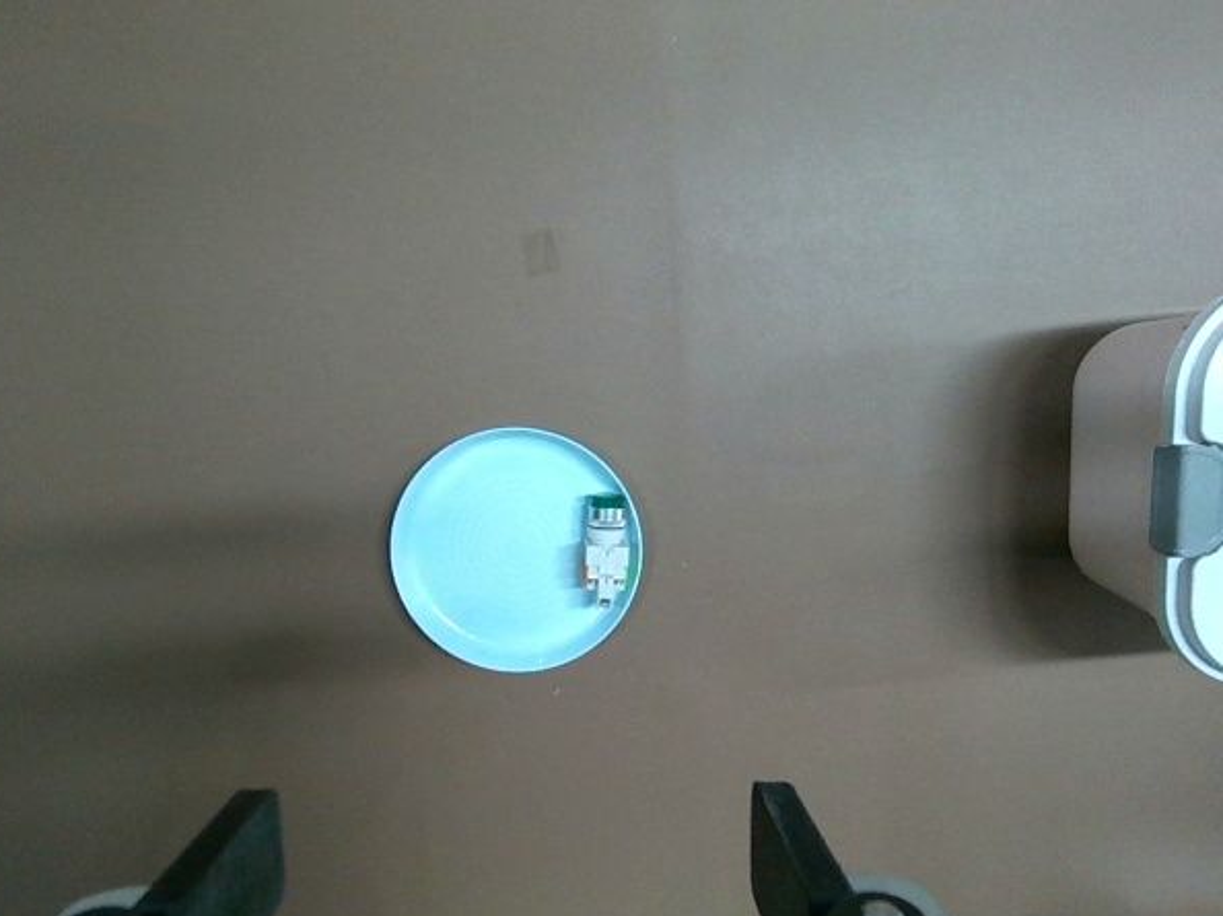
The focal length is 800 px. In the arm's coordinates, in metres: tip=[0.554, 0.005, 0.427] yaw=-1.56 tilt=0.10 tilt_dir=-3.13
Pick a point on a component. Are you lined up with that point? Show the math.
Component: at (608, 556)
Where the gripper would land: (556, 476)
Offset right in the picture ≈ 0.036 m
Offset up in the picture ≈ -0.053 m
Picture right, in the arm's axes = (cos(yaw), sin(yaw)) = (cos(-1.56), sin(-1.56)) = (0.011, -1.000)
Picture up, in the arm's axes = (-sin(yaw), cos(yaw)) = (1.000, 0.011)
Move = offset right * picture right + offset up * picture up = 0.036 * (0.011, -1.000) + (-0.053) * (1.000, 0.011) = (-0.053, -0.037) m
Goal = tip + move = (0.554, 0.005) + (-0.053, -0.037) = (0.501, -0.032) m
Distance to move = sqrt((-0.053)^2 + (-0.037)^2) = 0.065 m
Lined up (within 0.02 m)? 0.065 >= 0.02, so no
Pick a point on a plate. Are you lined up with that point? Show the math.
Plate: at (491, 565)
Where the gripper would land: (556, 476)
Offset right in the picture ≈ -0.051 m
Offset up in the picture ≈ -0.066 m
Picture right, in the arm's axes = (cos(yaw), sin(yaw)) = (cos(-1.56), sin(-1.56)) = (0.011, -1.000)
Picture up, in the arm's axes = (-sin(yaw), cos(yaw)) = (1.000, 0.011)
Move = offset right * picture right + offset up * picture up = -0.051 * (0.011, -1.000) + (-0.066) * (1.000, 0.011) = (-0.067, 0.050) m
Goal = tip + move = (0.554, 0.005) + (-0.067, 0.050) = (0.487, 0.055) m
Distance to move = sqrt((-0.067)^2 + 0.050^2) = 0.084 m
Lined up (within 0.02 m)? 0.084 >= 0.02, so no
